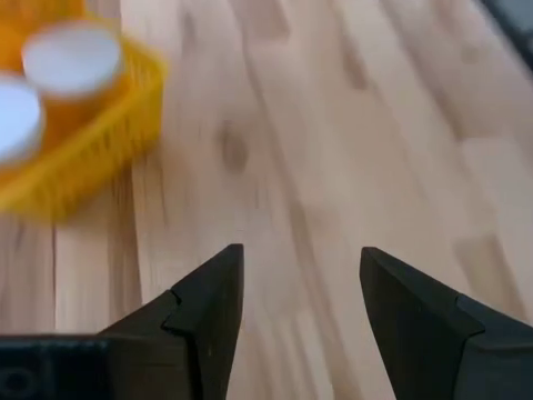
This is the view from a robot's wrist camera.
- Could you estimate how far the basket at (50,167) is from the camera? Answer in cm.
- 16cm
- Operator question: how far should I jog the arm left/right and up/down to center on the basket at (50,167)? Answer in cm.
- left by 11cm / up by 2cm
